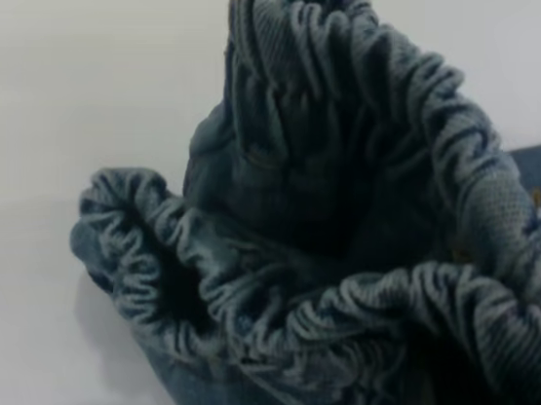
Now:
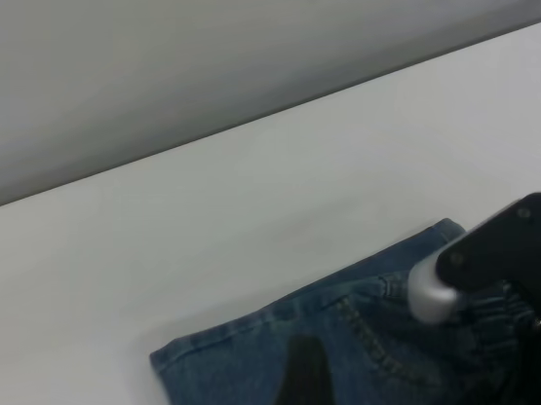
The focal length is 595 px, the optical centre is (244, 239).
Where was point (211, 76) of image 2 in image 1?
out of view
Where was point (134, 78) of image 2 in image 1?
out of view
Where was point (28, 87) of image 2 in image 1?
out of view
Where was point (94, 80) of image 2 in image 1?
out of view
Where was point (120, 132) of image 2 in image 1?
out of view
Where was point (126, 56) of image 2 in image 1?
out of view
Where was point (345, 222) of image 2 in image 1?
out of view
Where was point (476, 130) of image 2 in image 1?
out of view
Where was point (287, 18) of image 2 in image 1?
out of view
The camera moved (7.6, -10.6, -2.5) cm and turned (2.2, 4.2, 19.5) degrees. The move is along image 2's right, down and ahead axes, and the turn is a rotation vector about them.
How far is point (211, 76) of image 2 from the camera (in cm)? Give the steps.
Same point in image 1: out of view, so can't triangulate
Depth ≈ 50.8 cm
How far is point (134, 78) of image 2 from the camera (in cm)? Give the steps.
Same point in image 1: out of view, so can't triangulate
Depth ≈ 47.4 cm
